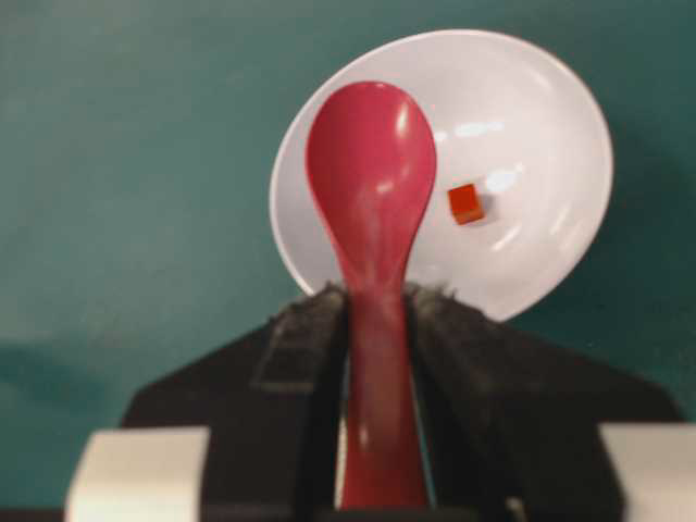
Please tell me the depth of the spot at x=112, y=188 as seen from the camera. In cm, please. 45.0 cm
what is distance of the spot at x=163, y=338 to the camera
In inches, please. 15.8 in
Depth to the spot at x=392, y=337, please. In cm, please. 15.4 cm
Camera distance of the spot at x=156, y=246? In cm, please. 42.5 cm
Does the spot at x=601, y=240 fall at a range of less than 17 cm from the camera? Nope
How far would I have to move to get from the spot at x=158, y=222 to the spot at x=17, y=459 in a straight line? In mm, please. 157 mm
